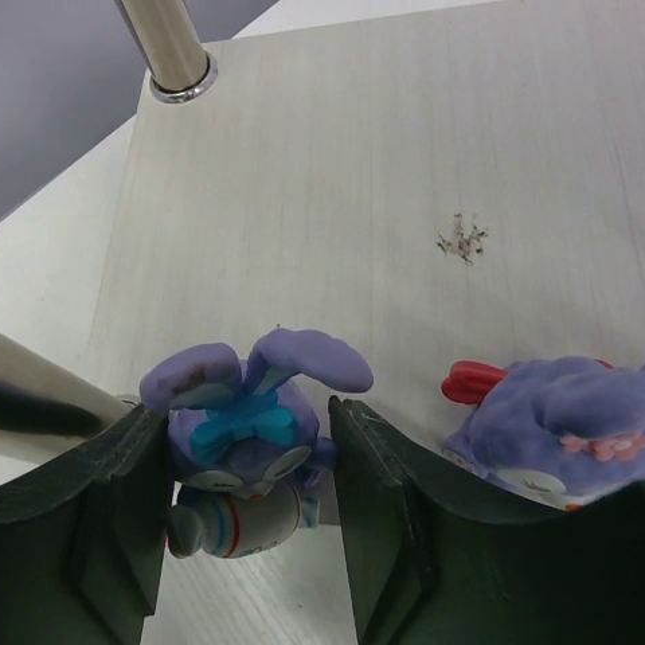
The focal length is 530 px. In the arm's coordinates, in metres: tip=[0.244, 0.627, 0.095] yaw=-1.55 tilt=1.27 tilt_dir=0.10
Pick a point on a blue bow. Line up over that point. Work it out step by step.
Blue bow: at (250, 417)
Spot straight below the gripper: (262, 403)
Offset right in the picture ≈ 0.009 m, ignoring height (the point only appears left of the landing spot because of the viewpoint)
Offset up in the picture ≈ -0.016 m
Picture right, in the arm's axes = (cos(yaw), sin(yaw)) = (cos(-1.55), sin(-1.55)) = (0.021, -1.000)
Picture up, in the arm's axes = (-sin(yaw), cos(yaw)) = (1.000, 0.021)
Move = offset right × picture right + offset up × picture up = 0.009 × (0.021, -1.000) + (-0.016) × (1.000, 0.021) = (-0.016, -0.009) m
Target = tip + move = (0.244, 0.627) + (-0.016, -0.009) = (0.228, 0.618) m
Distance to move = √((-0.016)² + (-0.009)²) = 0.018 m
Lined up before moving (within 0.02 m)? 0.018 < 0.02, so yes
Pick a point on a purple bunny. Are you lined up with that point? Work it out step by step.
Purple bunny: at (561, 430)
Spot straight below the gripper: (262, 403)
Offset right in the picture ≈ 0.059 m
Offset up in the picture ≈ -0.026 m
Picture right, in the arm's axes = (cos(yaw), sin(yaw)) = (cos(-1.55), sin(-1.55)) = (0.021, -1.000)
Picture up, in the arm's axes = (-sin(yaw), cos(yaw)) = (1.000, 0.021)
Move = offset right × picture right + offset up × picture up = 0.059 × (0.021, -1.000) + (-0.026) × (1.000, 0.021) = (-0.025, -0.060) m
Target = tip + move = (0.244, 0.627) + (-0.025, -0.060) = (0.219, 0.567) m
Distance to move = √((-0.025)² + (-0.060)²) = 0.065 m
Lined up (within 0.02 m)? 0.065 ≥ 0.02, so no
